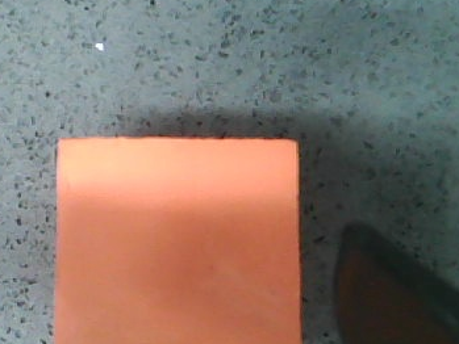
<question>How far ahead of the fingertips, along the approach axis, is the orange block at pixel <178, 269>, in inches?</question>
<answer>1.3 in</answer>
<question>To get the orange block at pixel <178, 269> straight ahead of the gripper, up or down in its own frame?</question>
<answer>Down</answer>
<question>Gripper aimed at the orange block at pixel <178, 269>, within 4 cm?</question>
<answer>Yes</answer>
